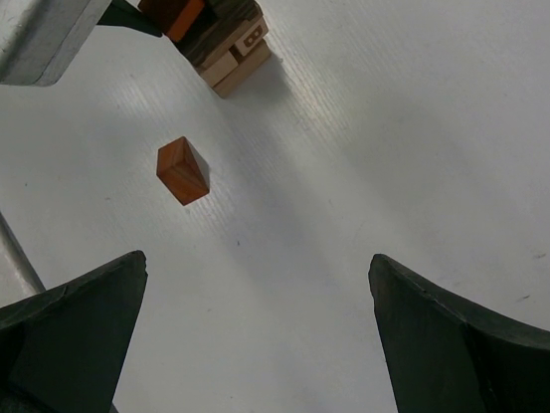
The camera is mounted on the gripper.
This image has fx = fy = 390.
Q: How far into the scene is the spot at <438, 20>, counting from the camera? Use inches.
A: 13.0 inches
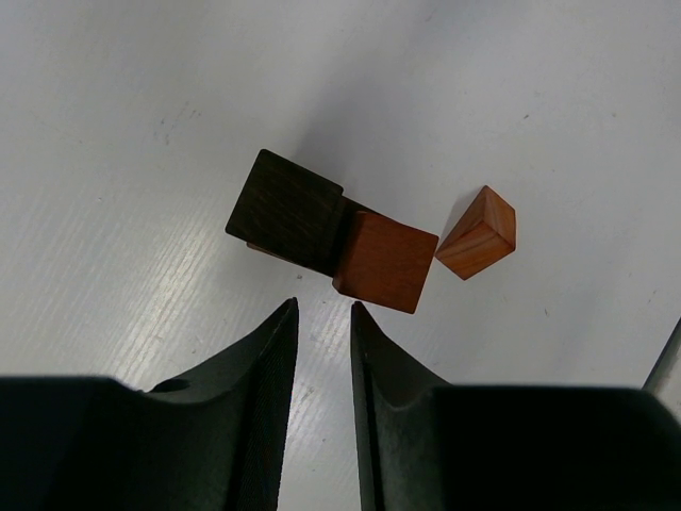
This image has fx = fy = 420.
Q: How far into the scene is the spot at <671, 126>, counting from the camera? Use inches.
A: 11.7 inches
